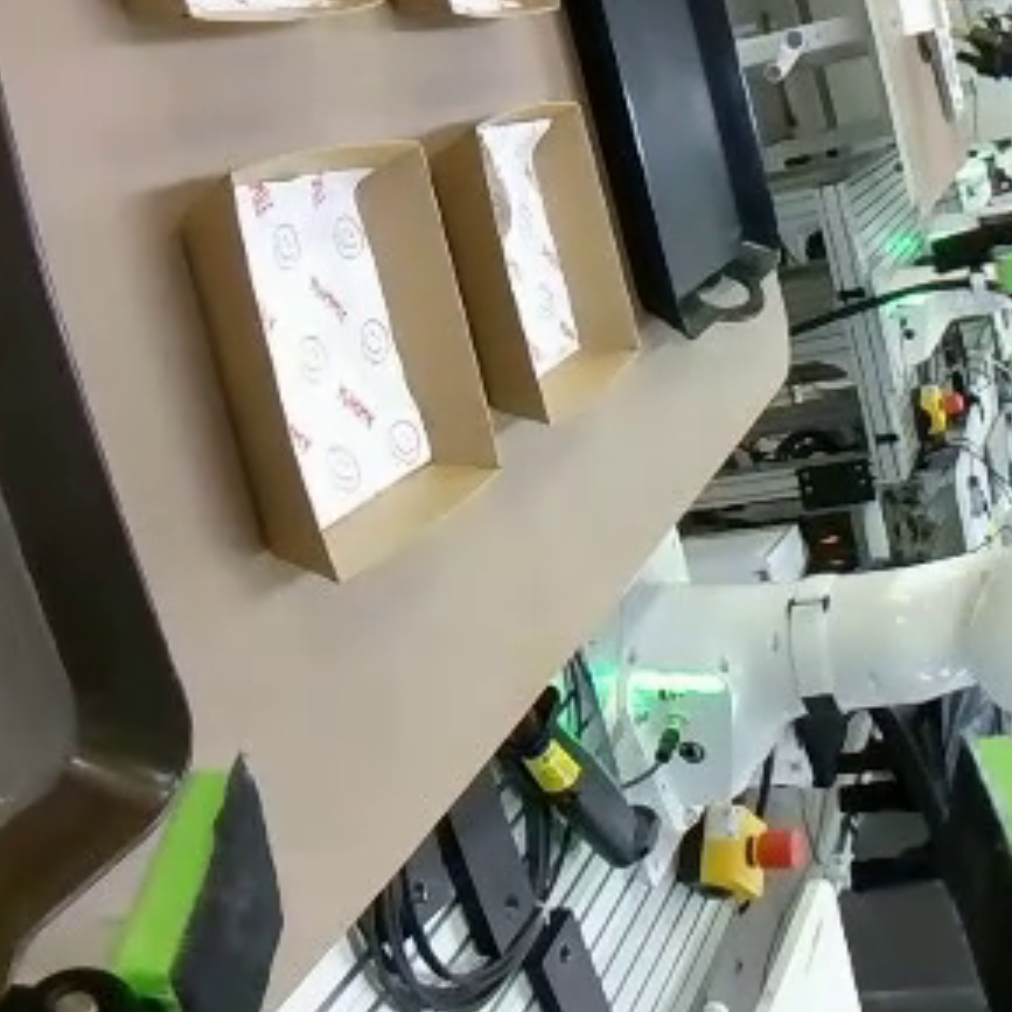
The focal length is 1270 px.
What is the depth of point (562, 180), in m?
0.703
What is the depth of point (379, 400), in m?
0.509
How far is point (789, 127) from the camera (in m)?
2.894
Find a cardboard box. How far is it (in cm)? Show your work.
Pixel: (400, 222)
Edges: (295, 156), (394, 550)
Size in the image = √((394 - 295)² + (550 - 156)²) = 406 px
Real size ≈ 15.4 cm
Depth = focal length · real size / size in the image = 1270 · 15.4 / 406 = 48.2 cm
